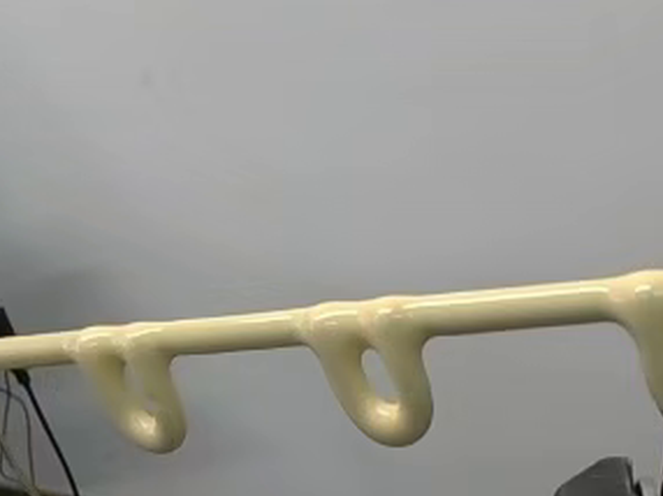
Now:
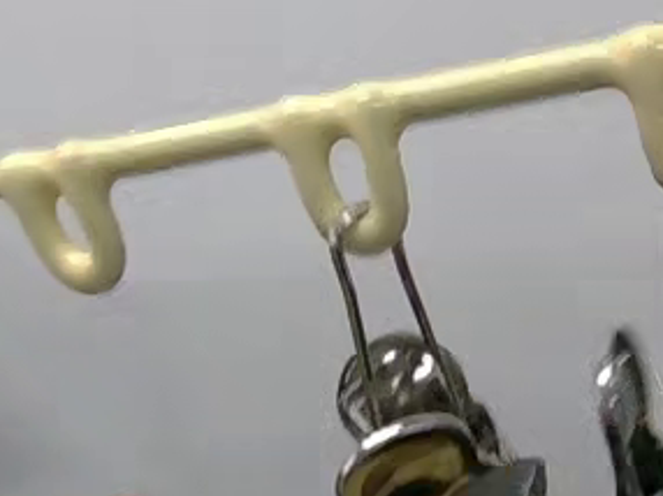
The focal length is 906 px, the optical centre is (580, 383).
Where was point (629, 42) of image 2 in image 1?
moved
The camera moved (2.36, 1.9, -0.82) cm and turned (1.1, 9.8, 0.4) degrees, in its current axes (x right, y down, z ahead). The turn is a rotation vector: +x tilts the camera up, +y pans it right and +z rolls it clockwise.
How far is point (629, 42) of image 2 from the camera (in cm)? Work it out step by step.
In image 1: it moved, so can't triangulate
Depth ~ 11.3 cm
